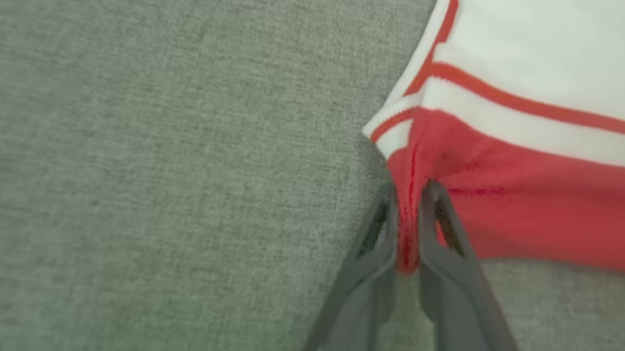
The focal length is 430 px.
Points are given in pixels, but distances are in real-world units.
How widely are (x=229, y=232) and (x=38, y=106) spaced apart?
5.7 cm

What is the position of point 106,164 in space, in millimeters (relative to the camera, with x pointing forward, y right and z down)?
(112, -48, -3)

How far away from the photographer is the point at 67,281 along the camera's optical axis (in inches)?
3.97

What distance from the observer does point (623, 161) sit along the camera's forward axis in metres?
0.115

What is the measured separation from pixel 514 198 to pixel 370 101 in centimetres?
5.1

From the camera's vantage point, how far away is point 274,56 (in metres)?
0.129

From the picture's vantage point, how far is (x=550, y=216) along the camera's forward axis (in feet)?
0.370

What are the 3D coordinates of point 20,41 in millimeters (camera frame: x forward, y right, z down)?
(125, -75, -35)

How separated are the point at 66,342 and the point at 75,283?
12 millimetres

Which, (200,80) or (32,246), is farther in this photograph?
(200,80)

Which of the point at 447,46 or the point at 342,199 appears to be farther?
the point at 447,46

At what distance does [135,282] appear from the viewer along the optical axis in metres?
0.101

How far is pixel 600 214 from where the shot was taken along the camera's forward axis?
0.374 feet

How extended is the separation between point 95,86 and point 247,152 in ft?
0.138

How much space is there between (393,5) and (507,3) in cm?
4.4

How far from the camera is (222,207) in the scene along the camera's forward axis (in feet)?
0.359

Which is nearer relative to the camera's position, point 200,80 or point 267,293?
point 267,293

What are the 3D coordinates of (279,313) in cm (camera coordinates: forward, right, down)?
(10.0, -0.7, 3.2)

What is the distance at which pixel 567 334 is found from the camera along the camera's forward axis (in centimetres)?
10.1

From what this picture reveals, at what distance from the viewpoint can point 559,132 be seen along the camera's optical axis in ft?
0.390
